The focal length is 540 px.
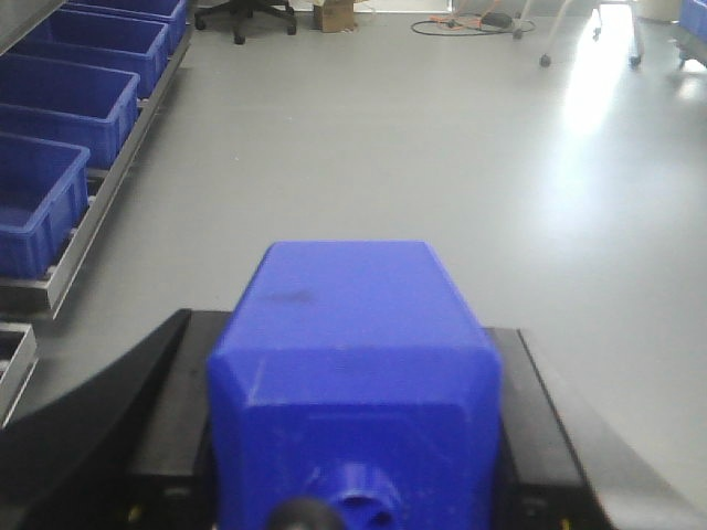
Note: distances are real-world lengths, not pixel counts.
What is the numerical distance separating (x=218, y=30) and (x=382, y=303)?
3576 millimetres

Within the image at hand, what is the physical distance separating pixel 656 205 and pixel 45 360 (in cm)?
196.0

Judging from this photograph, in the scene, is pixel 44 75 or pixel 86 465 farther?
pixel 44 75

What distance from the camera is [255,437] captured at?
0.086 metres

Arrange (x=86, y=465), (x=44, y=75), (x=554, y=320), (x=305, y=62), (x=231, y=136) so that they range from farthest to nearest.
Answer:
(x=305, y=62)
(x=231, y=136)
(x=44, y=75)
(x=554, y=320)
(x=86, y=465)

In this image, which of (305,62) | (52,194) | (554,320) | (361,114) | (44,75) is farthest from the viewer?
(305,62)

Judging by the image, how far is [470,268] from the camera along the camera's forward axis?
5.467 feet

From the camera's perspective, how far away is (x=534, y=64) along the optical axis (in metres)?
2.937

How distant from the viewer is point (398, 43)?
3182mm

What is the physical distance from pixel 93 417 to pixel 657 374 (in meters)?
1.545

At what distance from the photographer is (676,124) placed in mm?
2395

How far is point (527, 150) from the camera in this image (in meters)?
2.224

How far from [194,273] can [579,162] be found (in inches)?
59.81

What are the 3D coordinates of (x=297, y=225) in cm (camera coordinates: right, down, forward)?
(-14.7, -4.8, 182.1)

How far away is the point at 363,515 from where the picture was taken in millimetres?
79

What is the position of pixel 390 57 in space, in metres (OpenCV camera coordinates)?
(0.270, -1.006, 3.020)

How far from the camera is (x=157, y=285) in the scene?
5.196 ft

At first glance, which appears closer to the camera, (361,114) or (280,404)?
(280,404)

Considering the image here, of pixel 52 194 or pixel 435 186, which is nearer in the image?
pixel 52 194

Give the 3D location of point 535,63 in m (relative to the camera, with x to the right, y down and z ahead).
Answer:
(1.039, -0.949, 2.952)

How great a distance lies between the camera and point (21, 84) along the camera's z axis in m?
1.775

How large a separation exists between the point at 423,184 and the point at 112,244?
1.093m
